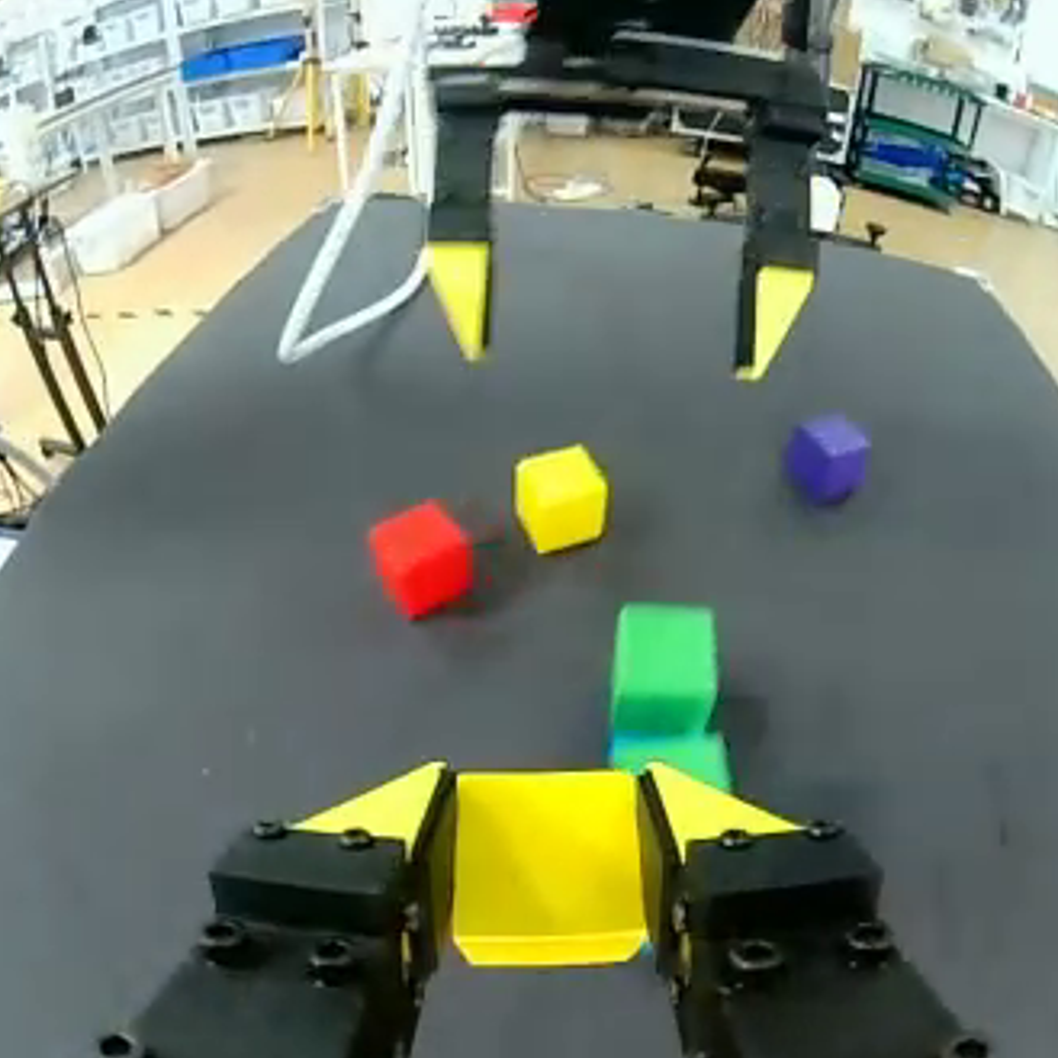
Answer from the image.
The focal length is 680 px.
Prompt: Suppose the camera faces due south. Is the red cube @ (416,548) on the west or east side of the purple cube @ (824,455)?
Response: East.

Prompt: Which way should I push the yellow cube @ (561,487) to get it farther from the purple cube @ (824,455): left or right, from the camera's view?
Response: Left.

Prompt: After applying np.flipud to the image, which would appear lower, the purple cube @ (824,455) or the placed green cube @ (667,680)?
Response: The purple cube.

Prompt: If the placed green cube @ (667,680) were spun around to face directly toward the red cube @ (416,548), which side of the picture would it be facing, right or left?
Response: Left.

Prompt: If the yellow cube @ (561,487) and the placed green cube @ (667,680) were towed in a line straight toward the camera, would the placed green cube @ (667,680) be in front?
Response: Yes.

Prompt: If the gripper ignored the item closer to the image's bottom edge, which of the purple cube @ (824,455) or the placed green cube @ (667,680) would it pick?
Response: The purple cube.

